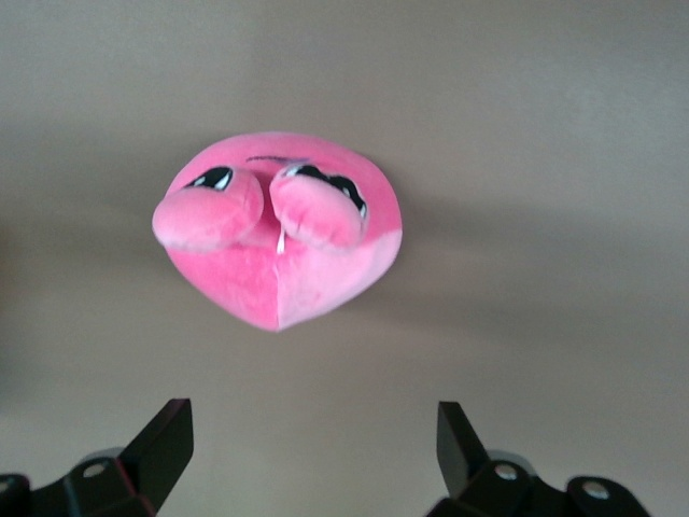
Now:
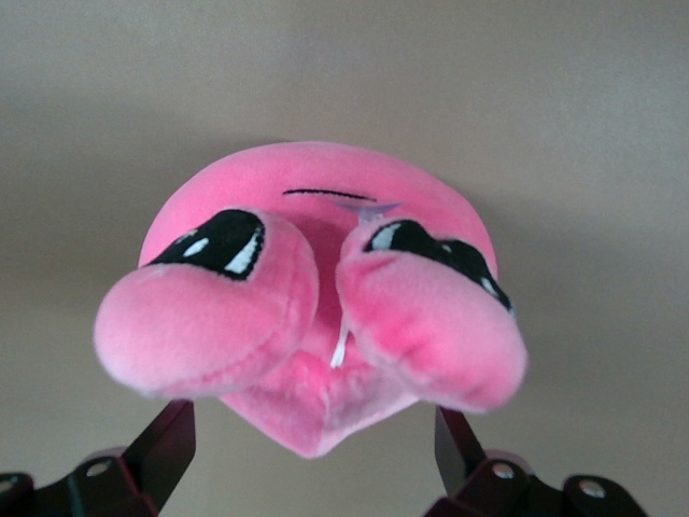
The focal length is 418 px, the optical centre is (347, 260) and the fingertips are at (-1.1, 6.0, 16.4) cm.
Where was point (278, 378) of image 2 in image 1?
[250, 267]
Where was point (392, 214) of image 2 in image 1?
[302, 163]
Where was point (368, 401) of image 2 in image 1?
[304, 276]
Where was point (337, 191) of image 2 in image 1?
[278, 157]
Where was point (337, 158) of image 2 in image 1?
[279, 139]
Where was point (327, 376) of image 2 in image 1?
[276, 259]
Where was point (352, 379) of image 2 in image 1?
[291, 261]
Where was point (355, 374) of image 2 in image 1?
[292, 257]
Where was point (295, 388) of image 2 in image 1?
[261, 273]
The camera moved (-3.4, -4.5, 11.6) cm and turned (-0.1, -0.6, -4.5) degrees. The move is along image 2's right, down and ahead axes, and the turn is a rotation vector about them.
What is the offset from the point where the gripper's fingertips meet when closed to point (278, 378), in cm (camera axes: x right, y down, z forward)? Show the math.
Same point in image 1: (250, 267)
Lens distortion: small
Without the rotation = (250, 267) rotated by (0.1, 0.6, 4.5) degrees = (254, 259)
Disparity in y = 259 - 378 = -119 px
Pixels from centre = 259 - 260 = -1 px
Depth = (focal length * move down - pixels from centre * move ahead) / disparity = (418 * (-4.5) - (-1) * 11.6) / (-119) = (-1881 - (-11.6)) / (-119) = -1869.4 / (-119) = 15.7 cm
Right of the camera = (x - centre x) * depth / focal length = (278 - 347) * 15.7 / 418 = -2.6 cm
Down from the camera = (y - centre y) * depth / focal length = (378 - 260) * 15.7 / 418 = 4.4 cm
Offset = (right, down, depth) - fingertips = (-2.6, 4.4, 15.7) - (-1.1, 6.0, 16.4) = (-1.5, -1.6, -0.7) cm
Is that point where the fingertips would close? maybe
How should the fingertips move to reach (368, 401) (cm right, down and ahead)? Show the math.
Same point in image 1: (304, 276)
Lens distortion: small
Without the rotation = (304, 276) rotated by (0.1, 0.6, 4.5) degrees = (307, 272)
Disparity in y = 272 - 401 = -129 px
Pixels from centre = 272 - 260 = 12 px
Depth = (focal length * move down - pixels from centre * move ahead) / disparity = (418 * (-4.5) - 12 * 11.6) / (-129) = (-1881 - 139.2) / (-129) = -2020.2 / (-129) = 15.7 cm
Right of the camera = (x - centre x) * depth / focal length = (368 - 347) * 15.7 / 418 = 0.8 cm
Down from the camera = (y - centre y) * depth / focal length = (401 - 260) * 15.7 / 418 = 5.3 cm
Offset = (right, down, depth) - fingertips = (0.8, 5.3, 15.7) - (-1.1, 6.0, 16.4) = (1.9, -0.7, -0.7) cm
Is that point where the fingertips would close? yes
